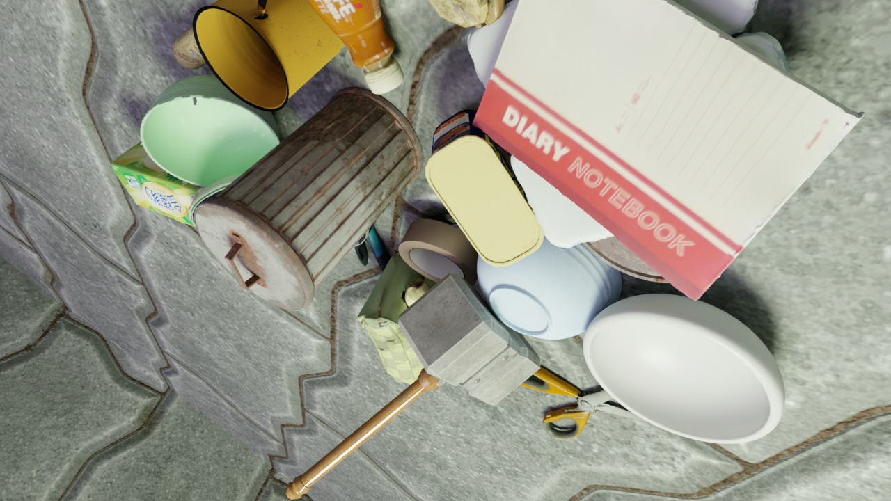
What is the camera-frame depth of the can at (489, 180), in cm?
54.8
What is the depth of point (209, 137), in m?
0.69
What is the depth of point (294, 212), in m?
0.55
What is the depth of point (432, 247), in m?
0.69
